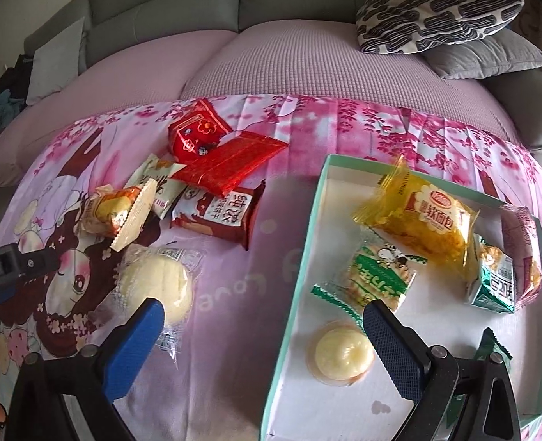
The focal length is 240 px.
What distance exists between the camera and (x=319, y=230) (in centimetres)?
19.3

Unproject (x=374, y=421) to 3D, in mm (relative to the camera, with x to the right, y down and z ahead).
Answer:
(75, 140, 113)

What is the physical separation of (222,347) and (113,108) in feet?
1.63

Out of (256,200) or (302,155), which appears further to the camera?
(302,155)

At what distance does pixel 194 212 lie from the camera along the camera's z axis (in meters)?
0.18

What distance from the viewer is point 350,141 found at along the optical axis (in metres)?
0.25

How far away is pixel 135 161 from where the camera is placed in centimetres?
25.7

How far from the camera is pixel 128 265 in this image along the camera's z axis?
147 millimetres

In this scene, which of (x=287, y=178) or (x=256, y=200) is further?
(x=287, y=178)

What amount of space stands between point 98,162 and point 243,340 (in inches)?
11.52

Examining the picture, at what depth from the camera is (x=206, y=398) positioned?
0.13 metres

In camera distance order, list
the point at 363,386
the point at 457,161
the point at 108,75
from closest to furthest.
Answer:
1. the point at 363,386
2. the point at 457,161
3. the point at 108,75

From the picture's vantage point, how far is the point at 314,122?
26.7 cm

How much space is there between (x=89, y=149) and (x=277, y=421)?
40.9 centimetres

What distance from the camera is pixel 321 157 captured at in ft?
0.77

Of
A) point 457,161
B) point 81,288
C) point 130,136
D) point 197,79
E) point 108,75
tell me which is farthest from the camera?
point 108,75

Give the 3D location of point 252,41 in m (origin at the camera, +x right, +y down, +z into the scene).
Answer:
(-0.039, -0.434, 0.461)

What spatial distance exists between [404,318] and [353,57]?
16.90 inches

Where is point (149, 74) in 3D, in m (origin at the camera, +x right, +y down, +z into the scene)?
(-0.281, -0.349, 0.437)

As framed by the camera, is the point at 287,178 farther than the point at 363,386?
Yes

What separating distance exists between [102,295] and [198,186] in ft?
0.45

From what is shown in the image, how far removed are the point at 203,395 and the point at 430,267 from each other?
204 millimetres

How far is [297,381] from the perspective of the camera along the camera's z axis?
0.446ft
